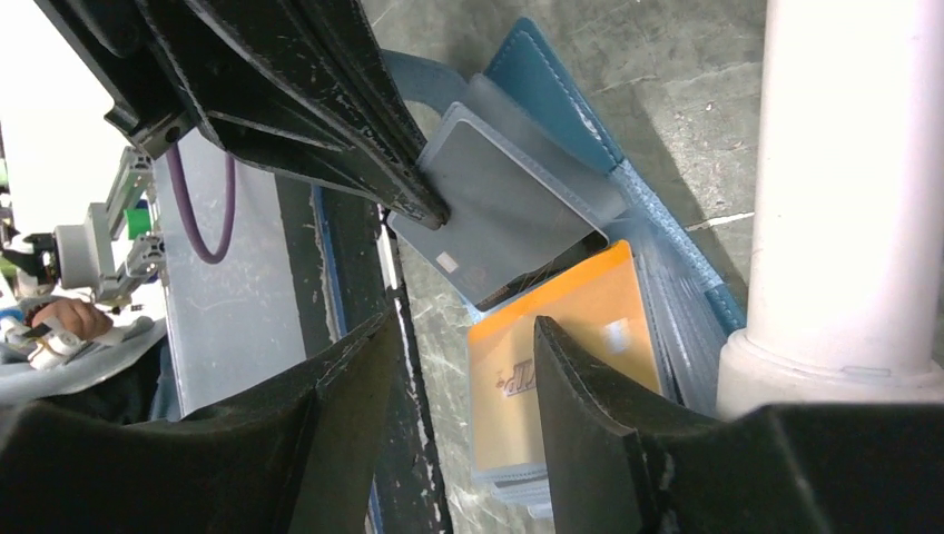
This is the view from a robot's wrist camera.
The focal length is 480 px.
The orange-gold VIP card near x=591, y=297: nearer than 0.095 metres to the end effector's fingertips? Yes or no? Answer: yes
